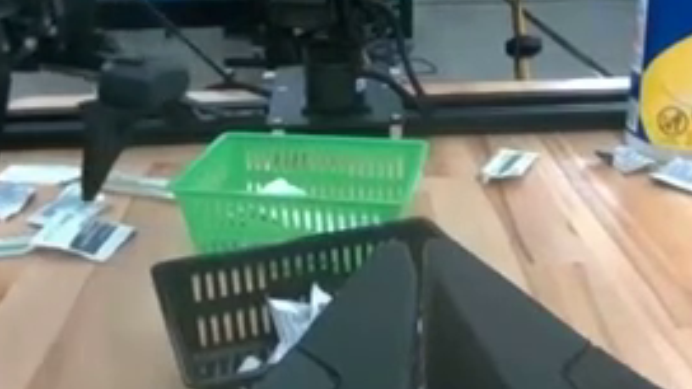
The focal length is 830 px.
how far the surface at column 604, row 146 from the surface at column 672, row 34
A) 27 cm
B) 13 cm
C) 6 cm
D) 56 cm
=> B
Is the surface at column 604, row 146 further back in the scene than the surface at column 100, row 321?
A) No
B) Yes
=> B
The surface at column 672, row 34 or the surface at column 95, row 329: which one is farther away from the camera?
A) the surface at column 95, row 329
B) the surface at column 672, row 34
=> B
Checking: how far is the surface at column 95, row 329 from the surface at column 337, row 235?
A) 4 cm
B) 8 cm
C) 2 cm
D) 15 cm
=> D
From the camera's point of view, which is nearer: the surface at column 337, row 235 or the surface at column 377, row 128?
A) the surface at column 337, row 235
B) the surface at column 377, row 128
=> A
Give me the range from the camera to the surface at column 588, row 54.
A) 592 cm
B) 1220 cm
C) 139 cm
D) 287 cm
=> D
